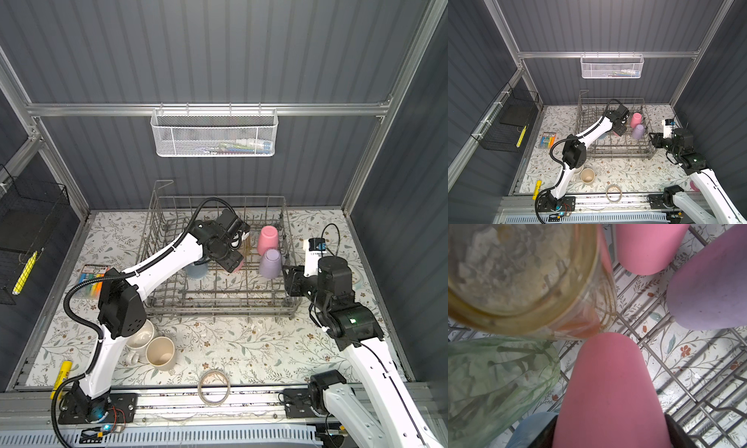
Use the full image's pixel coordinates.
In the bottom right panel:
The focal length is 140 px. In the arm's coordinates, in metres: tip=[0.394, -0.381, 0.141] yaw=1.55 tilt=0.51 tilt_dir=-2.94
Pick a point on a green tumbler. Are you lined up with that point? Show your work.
Green tumbler: pixel (486, 370)
Going straight down, the gripper lands at: (619, 382)
Error right in the picture ≈ -0.071 m
Error up in the picture ≈ 0.037 m
Picture right, in the arm's axes = (cos(yaw), sin(yaw)) = (cos(1.55), sin(1.55)) = (0.021, 1.000)
Picture up, in the arm's axes = (-sin(yaw), cos(yaw)) = (-1.000, 0.021)
Move = error right × picture right + error up × picture up = -0.071 × (0.021, 1.000) + 0.037 × (-1.000, 0.021) = (-0.038, -0.070) m
Target = tip + move = (0.394, -0.381) + (-0.038, -0.070) = (0.356, -0.451) m
Distance to move = √((-0.038)² + (-0.070)²) = 0.080 m
Lined up (within 0.02 m)? 0.080 ≥ 0.02, so no
